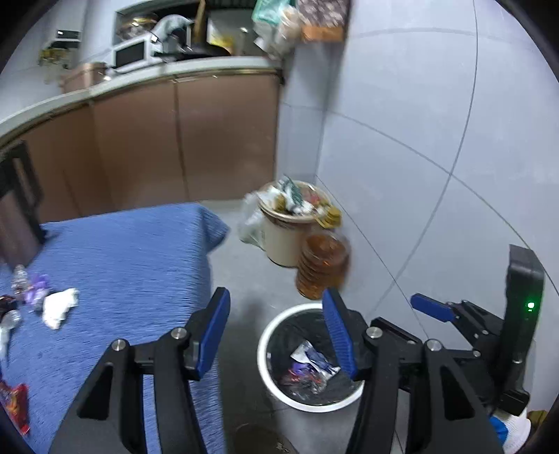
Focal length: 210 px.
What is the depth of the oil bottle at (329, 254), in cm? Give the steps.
Physical size ≈ 15.8 cm
Edge pixels: (302, 247), (348, 259)
Size in pixels = √((348 - 302)² + (259 - 247)²) = 48 px
Distance from the camera = focal length × physical size / size in pixels = 210 × 15.8 / 48 = 69.1 cm
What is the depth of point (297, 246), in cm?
78.2
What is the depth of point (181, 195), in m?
1.017
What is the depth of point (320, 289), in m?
0.741
